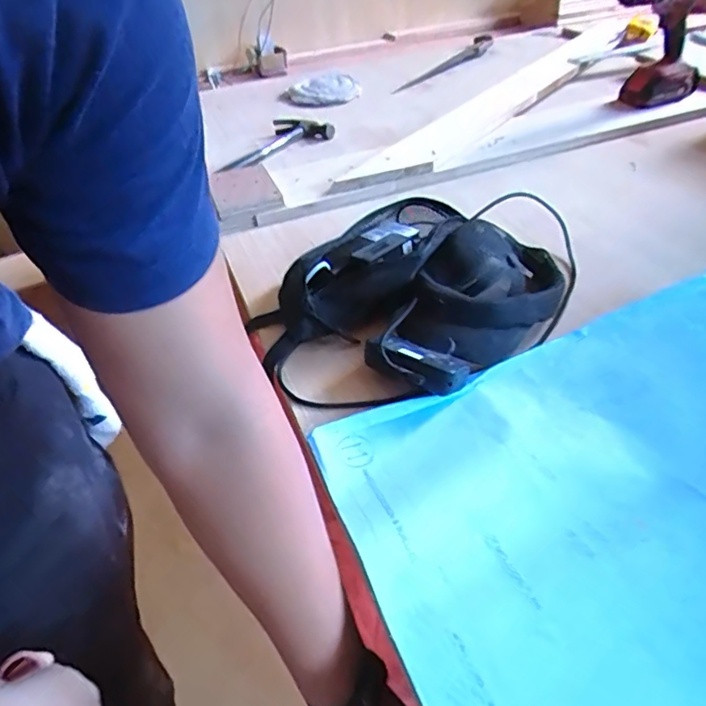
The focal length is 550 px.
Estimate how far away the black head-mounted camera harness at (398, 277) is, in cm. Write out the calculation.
Endpoints: (267, 376), (558, 214)
Physical size ≈ 38.0 cm
Apparent size = √((558 − 267)² + (376 − 214)²) = 333 px
Distance from the camera = focal length × physical size / apparent size = 550 × 38.0 / 333 = 62.8 cm
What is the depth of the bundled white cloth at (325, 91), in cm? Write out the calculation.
Endpoints: (283, 99), (358, 82)
Physical size ≈ 18.6 cm
Apparent size = √((358 − 283)² + (99 − 82)²) = 77 px
Distance from the camera = focal length × physical size / apparent size = 550 × 18.6 / 77 = 132.9 cm
